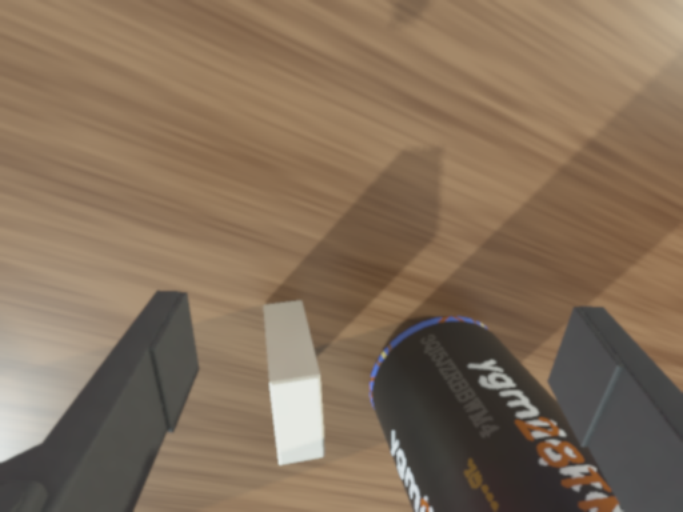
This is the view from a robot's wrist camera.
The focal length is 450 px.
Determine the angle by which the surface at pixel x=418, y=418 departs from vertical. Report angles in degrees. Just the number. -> 0
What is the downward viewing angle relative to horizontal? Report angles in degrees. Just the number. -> 65
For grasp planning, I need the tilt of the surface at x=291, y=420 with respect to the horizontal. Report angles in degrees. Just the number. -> 0
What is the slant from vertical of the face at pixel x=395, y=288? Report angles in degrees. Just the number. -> 90
